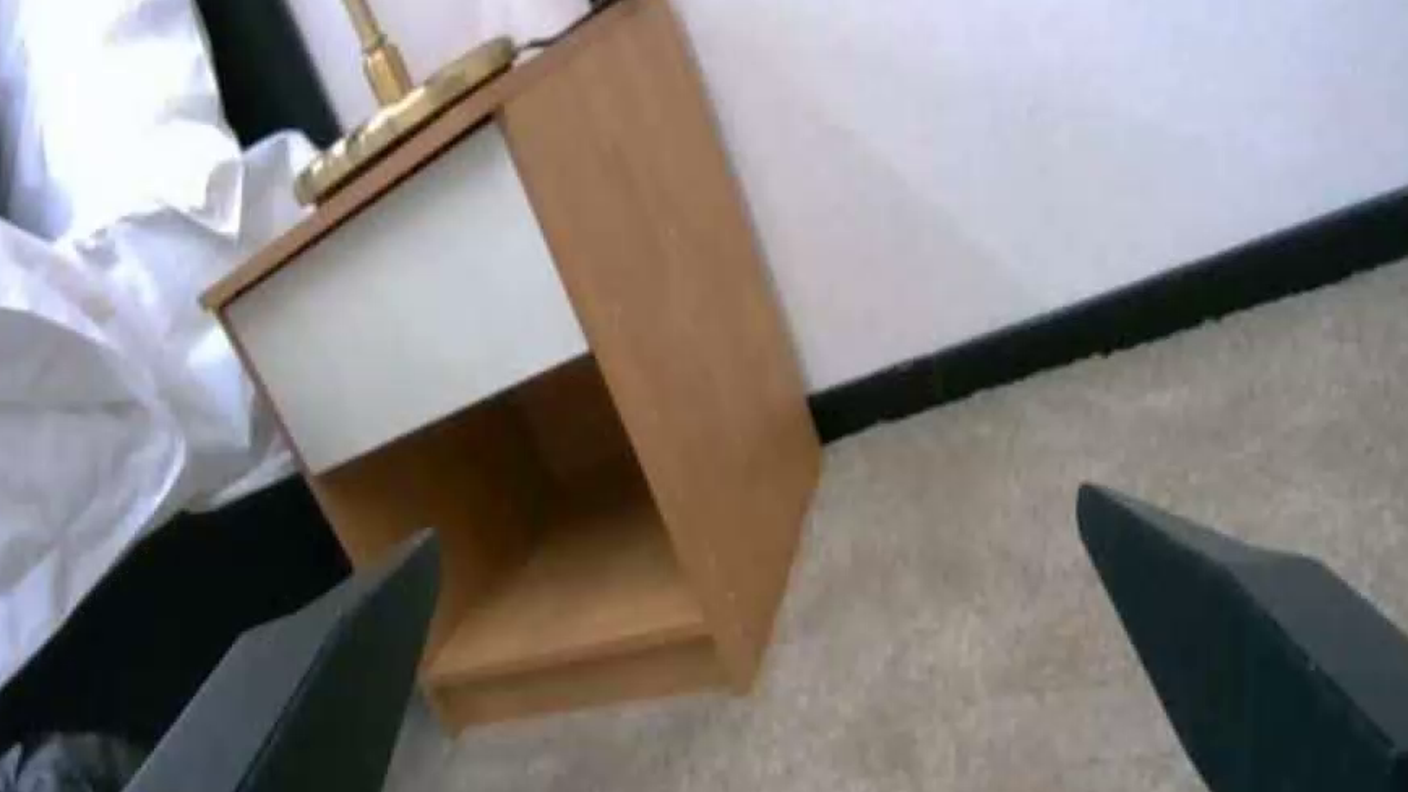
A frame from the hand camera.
> the wooden nightstand at (651, 286), width
Round it.
50 centimetres
> Please report the distance between the lens and the wooden nightstand at (651, 286). Round it.
68 centimetres
